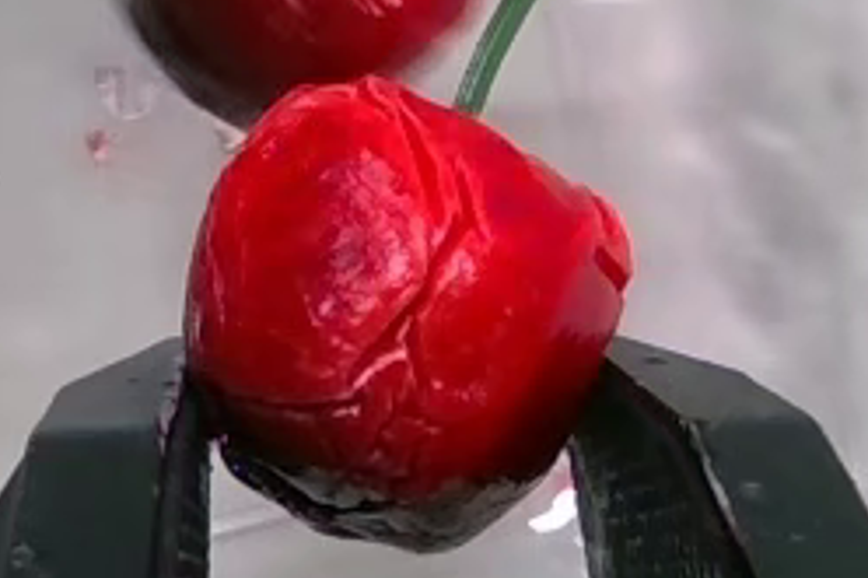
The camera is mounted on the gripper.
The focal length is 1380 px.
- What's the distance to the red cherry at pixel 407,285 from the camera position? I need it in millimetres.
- I'd say 83 mm.
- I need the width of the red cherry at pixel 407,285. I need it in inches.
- Around 1.1 in, I'd say.
